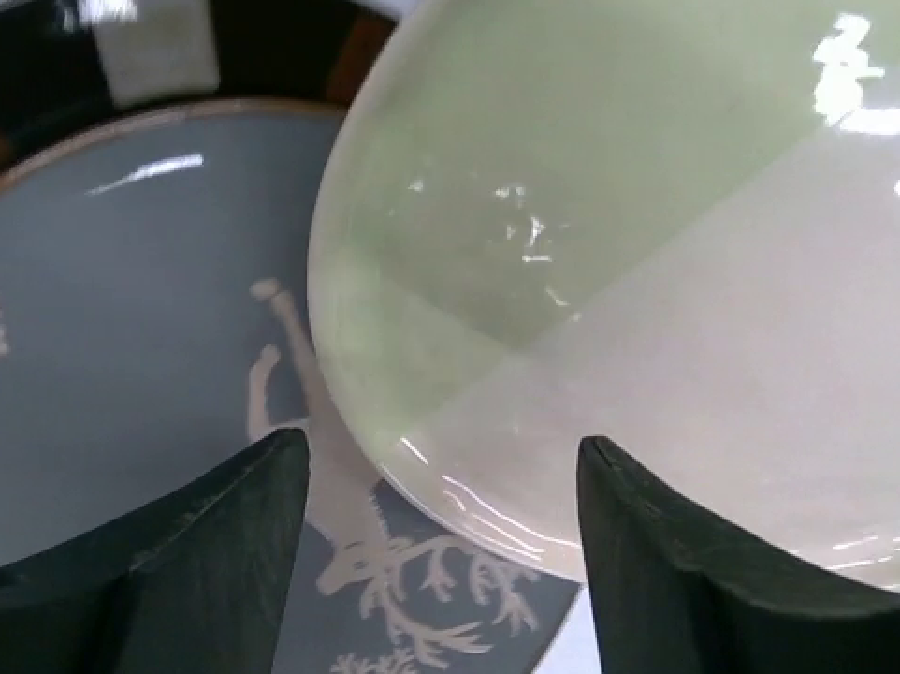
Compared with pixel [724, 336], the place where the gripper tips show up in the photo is lower.
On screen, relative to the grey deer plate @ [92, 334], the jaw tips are lower.
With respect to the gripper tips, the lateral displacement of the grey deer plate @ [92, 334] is 8 centimeters to the left.
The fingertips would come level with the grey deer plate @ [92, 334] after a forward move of 3 centimeters.
